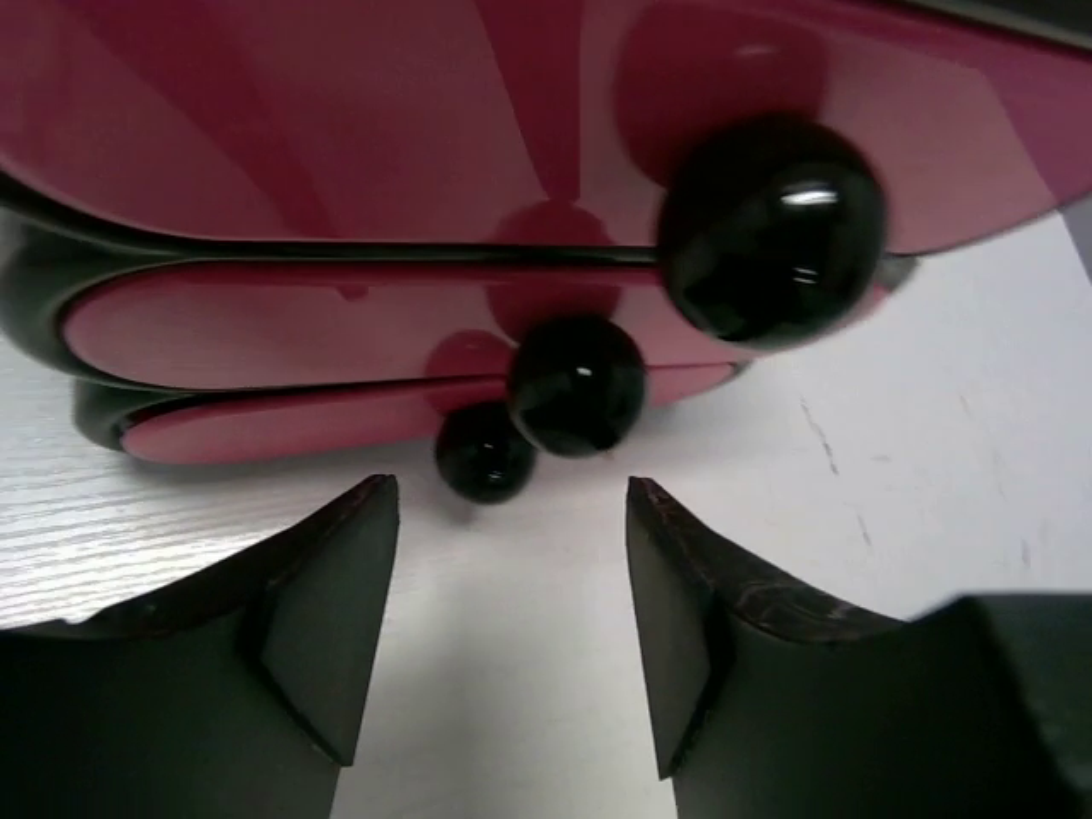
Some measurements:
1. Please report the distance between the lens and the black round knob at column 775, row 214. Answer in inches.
3.2 inches
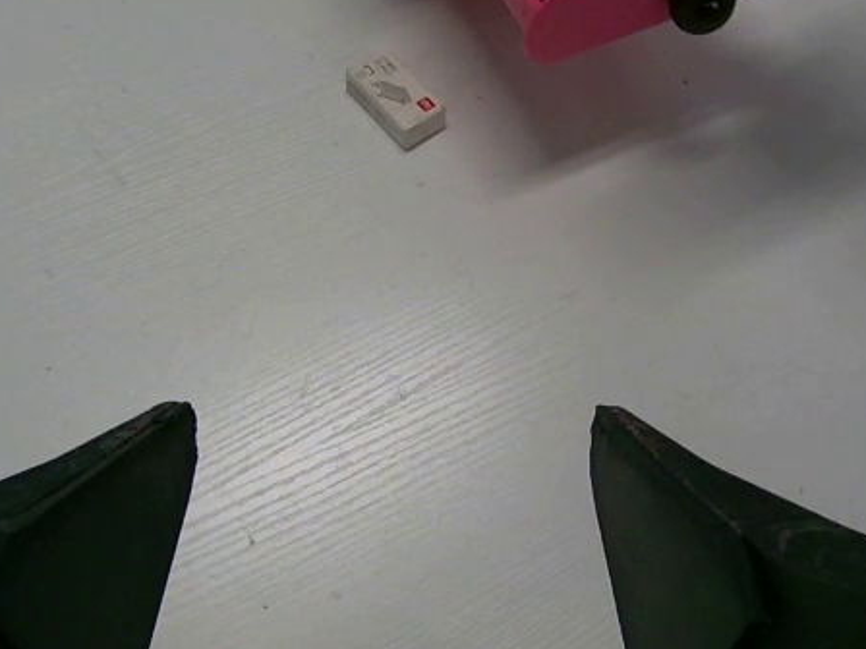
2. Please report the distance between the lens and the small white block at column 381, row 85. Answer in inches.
16.7 inches
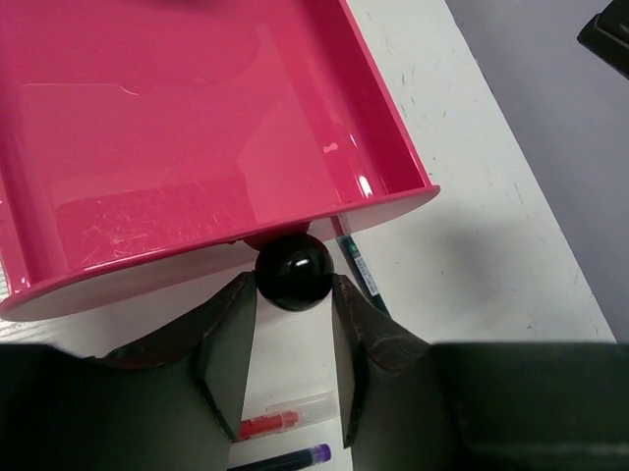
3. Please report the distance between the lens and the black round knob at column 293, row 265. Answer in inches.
5.5 inches
